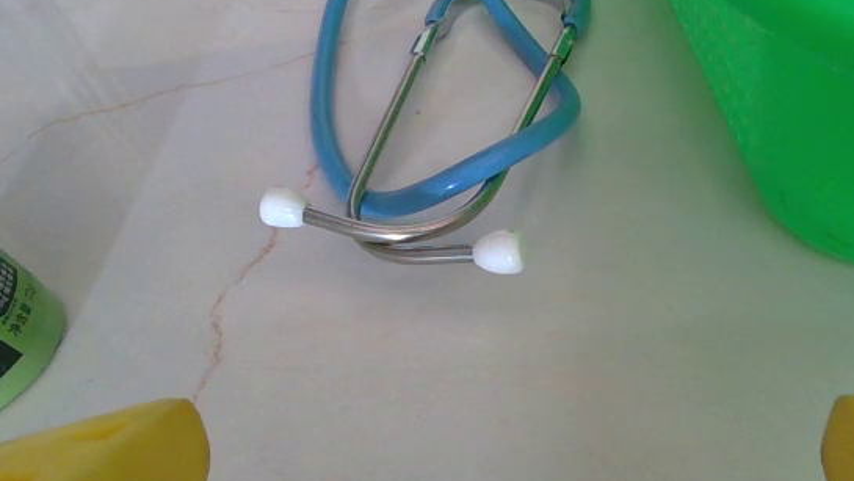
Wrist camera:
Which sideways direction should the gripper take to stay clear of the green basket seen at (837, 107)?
Left
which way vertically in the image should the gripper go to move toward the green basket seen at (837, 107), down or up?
Up
